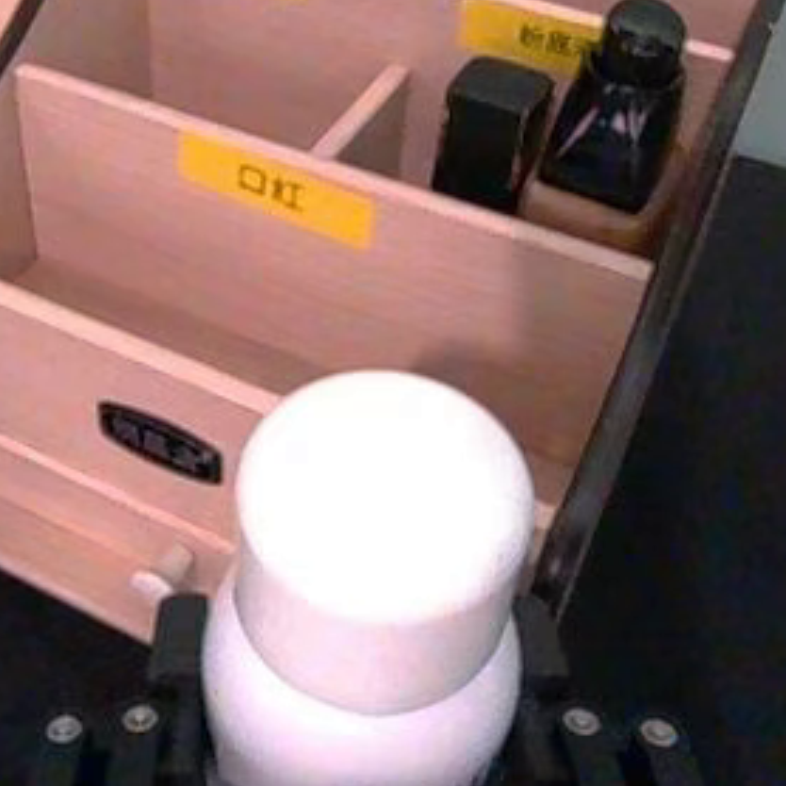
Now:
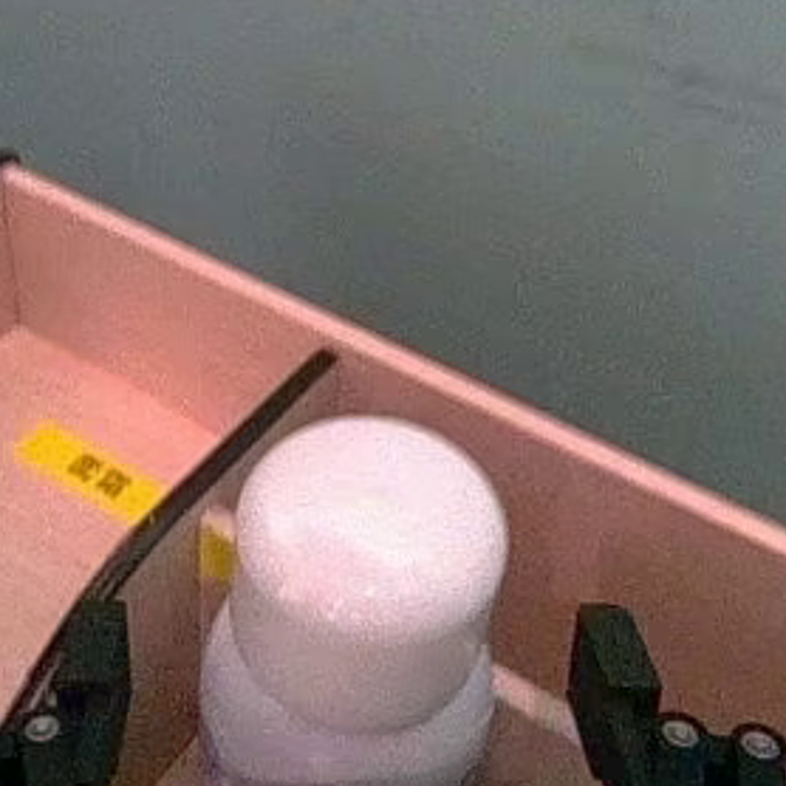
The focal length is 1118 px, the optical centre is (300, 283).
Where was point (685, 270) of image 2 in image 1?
out of view
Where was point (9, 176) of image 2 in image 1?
out of view
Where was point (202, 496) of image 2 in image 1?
out of view
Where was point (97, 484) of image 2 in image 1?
out of view
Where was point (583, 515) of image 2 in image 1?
out of view
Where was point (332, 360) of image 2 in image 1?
out of view
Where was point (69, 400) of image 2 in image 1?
out of view
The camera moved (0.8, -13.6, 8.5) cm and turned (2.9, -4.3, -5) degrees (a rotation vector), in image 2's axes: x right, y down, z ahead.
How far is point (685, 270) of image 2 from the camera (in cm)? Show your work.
Same point in image 1: out of view, so can't triangulate
Estimated depth ≈ 33.9 cm
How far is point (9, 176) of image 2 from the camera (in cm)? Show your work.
Same point in image 1: out of view, so can't triangulate
Estimated depth ≈ 29.6 cm
